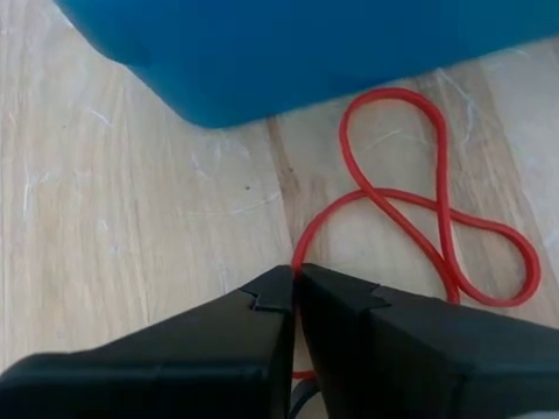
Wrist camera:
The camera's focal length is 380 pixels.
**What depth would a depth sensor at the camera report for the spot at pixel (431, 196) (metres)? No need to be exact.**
0.10 m

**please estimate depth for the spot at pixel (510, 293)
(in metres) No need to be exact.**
0.09 m

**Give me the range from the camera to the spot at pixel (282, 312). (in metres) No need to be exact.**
0.06 m

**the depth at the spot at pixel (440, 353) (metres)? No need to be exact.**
0.04 m

